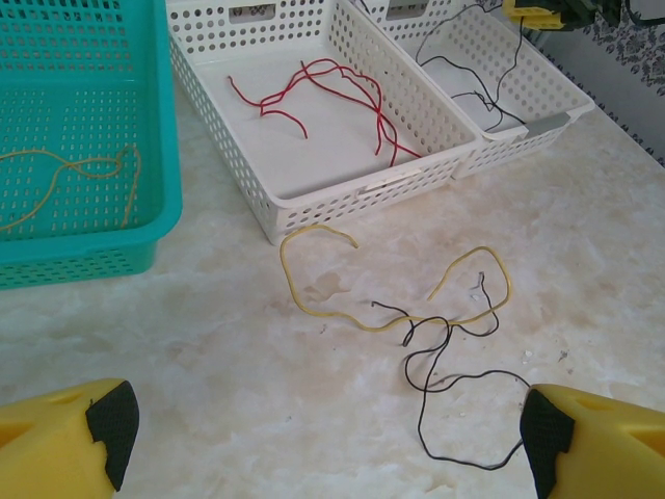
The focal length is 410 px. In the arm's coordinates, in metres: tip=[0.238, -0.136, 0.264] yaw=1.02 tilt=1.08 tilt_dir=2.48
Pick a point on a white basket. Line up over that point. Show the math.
White basket: pixel (298, 182)
Spot straight below the gripper: (259, 496)
Offset right in the image ≈ 0.014 m
Offset up in the image ≈ 0.310 m
Image right, in the arm's axes = (cos(yaw), sin(yaw)) = (cos(1.02), sin(1.02)) = (0.523, 0.852)
Image up, in the arm's axes = (-sin(yaw), cos(yaw)) = (-0.852, 0.523)
Move = offset right × image right + offset up × image up = 0.014 × (0.523, 0.852) + 0.310 × (-0.852, 0.523) = (-0.257, 0.174) m
Target = tip + move = (0.238, -0.136) + (-0.257, 0.174) = (-0.019, 0.038) m
Distance to move = √((-0.257)² + 0.174²) = 0.310 m
Already lined up (within 0.02 m)? 0.310 ≥ 0.02, so no
